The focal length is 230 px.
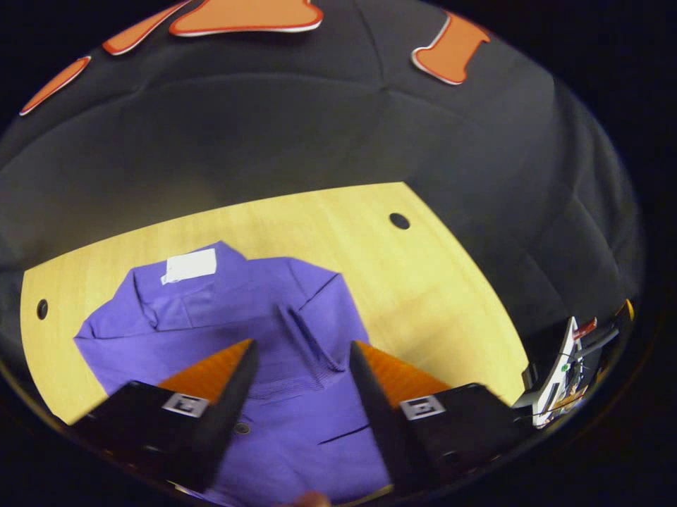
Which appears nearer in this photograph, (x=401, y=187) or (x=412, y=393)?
(x=412, y=393)

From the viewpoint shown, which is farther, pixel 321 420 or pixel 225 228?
pixel 225 228

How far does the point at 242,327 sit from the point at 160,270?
19.7 cm

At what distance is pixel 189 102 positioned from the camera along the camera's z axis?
17.2 cm

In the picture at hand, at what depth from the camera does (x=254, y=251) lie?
406 mm

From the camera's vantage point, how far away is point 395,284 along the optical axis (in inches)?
17.34

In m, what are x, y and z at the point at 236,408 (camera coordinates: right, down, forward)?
(-0.046, 0.088, 0.078)

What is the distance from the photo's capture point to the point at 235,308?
321 mm

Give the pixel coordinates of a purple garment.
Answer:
(248, 331)

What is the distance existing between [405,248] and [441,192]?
33.7cm

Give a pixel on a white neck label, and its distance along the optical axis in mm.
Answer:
(190, 266), 337 mm

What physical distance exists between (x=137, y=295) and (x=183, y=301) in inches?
3.84

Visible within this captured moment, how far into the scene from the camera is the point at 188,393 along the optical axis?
62 mm

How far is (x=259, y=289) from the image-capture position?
354 millimetres

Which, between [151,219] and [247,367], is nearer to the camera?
[247,367]

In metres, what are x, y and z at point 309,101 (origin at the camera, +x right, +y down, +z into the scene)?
(-0.032, -0.257, 0.262)

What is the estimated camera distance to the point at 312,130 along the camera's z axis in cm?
32.5

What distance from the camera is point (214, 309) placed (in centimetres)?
30.8

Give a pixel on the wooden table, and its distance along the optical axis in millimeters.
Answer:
(417,282), 458 millimeters

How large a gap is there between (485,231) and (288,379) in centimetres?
74.4
